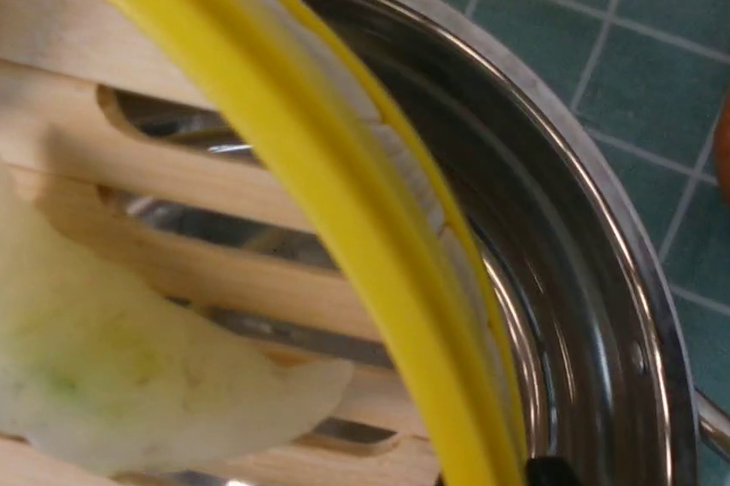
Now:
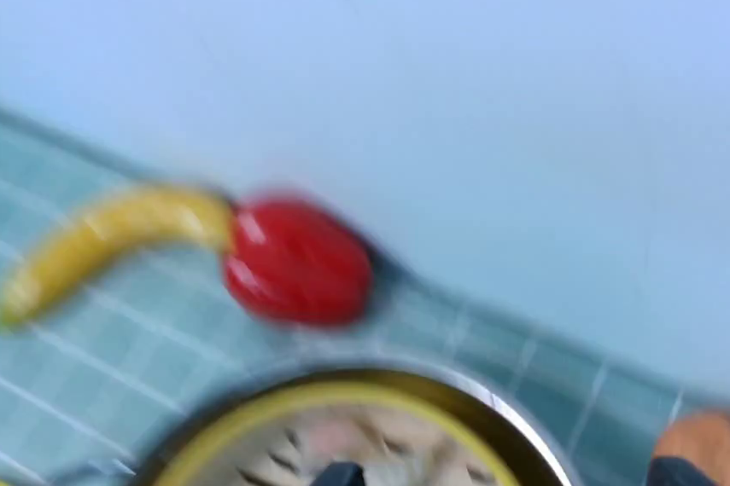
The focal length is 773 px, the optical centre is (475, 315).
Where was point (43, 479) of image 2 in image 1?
out of view
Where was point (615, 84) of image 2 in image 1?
out of view
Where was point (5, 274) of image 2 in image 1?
out of view
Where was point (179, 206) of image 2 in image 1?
out of view
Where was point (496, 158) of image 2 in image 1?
out of view
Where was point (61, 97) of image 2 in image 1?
out of view
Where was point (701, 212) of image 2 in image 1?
out of view
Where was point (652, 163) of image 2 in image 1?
out of view
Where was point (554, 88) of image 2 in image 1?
out of view
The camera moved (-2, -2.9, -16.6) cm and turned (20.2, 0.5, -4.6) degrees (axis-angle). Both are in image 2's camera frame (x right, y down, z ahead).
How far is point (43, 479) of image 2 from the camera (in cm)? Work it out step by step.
In image 1: out of view, so can't triangulate
Estimated depth ≈ 48.1 cm
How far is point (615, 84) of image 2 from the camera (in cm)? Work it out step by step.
In image 1: out of view, so can't triangulate
Estimated depth ≈ 26.9 cm
